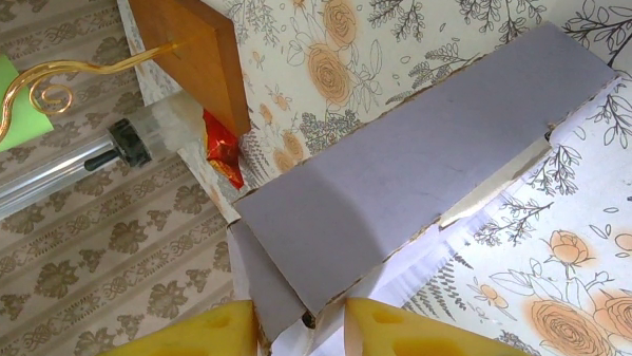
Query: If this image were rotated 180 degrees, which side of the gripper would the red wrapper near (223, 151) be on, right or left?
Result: right
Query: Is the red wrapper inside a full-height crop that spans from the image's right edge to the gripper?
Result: no
